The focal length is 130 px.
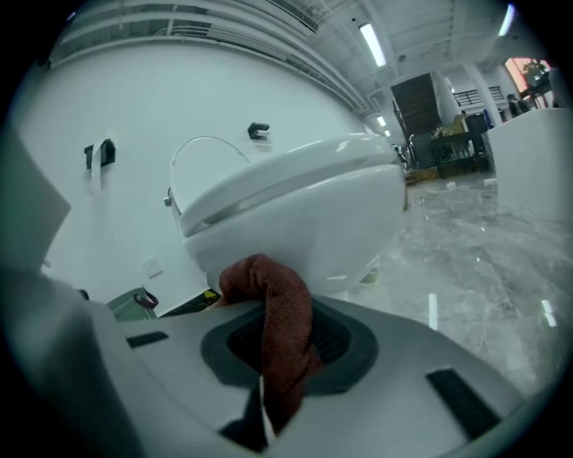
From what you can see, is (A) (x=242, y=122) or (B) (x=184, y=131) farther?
(A) (x=242, y=122)

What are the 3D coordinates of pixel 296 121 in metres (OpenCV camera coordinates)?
(0.060, -1.292, 1.365)

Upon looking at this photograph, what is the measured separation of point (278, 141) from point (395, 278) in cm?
136.9

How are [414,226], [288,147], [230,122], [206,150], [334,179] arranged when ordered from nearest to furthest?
[334,179] → [206,150] → [414,226] → [230,122] → [288,147]

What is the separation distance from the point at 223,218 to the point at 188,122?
1125 millimetres

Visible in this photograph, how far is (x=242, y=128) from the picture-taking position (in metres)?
0.919

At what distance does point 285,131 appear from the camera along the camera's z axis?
1.224 metres

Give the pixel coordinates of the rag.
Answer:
[279, 326]

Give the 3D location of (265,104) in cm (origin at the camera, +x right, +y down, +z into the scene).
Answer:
(-27.2, -128.8, 108.5)

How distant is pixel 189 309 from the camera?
0.603 metres

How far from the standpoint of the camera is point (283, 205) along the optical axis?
0.313 feet

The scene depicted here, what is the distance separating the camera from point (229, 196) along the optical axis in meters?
0.100

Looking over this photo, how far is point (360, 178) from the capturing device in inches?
3.62

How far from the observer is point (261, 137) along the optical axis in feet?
3.413

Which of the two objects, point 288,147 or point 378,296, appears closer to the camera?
point 378,296

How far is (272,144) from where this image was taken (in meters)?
1.110

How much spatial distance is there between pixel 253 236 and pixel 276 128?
57.41 inches

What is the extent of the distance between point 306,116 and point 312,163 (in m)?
2.051
